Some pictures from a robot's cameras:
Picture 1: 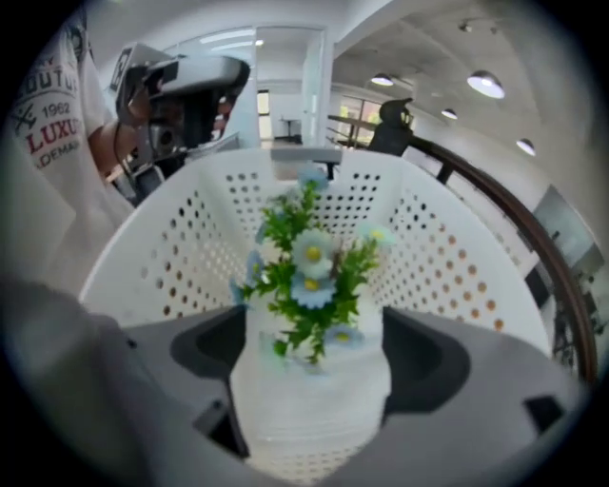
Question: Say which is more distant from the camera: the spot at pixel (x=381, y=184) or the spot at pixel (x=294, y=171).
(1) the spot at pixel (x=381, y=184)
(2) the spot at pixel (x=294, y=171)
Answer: (2)

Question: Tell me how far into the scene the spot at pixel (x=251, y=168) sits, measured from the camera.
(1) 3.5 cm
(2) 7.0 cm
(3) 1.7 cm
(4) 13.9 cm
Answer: (4)

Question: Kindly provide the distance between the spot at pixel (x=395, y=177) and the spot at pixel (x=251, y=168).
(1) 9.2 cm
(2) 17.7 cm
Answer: (2)

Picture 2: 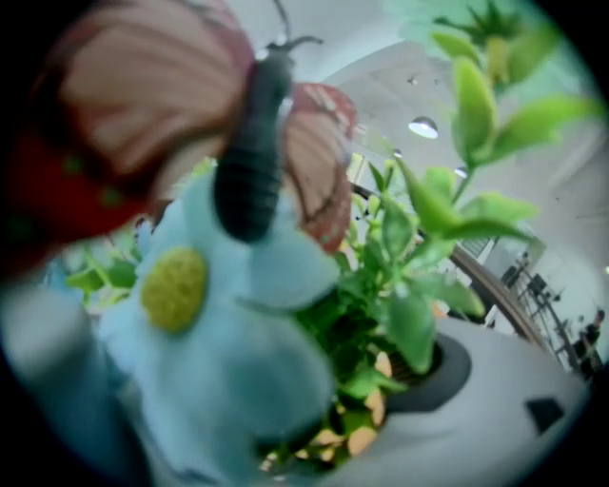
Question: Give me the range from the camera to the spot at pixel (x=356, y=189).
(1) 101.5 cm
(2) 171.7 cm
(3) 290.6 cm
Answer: (1)

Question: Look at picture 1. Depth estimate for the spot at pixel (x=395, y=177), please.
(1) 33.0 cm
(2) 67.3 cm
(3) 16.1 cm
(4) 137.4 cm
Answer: (3)

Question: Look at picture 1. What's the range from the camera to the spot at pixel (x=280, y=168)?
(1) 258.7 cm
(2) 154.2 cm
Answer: (1)

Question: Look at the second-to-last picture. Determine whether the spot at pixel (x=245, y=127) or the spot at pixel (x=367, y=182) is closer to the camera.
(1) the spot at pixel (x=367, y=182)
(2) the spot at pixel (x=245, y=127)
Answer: (1)

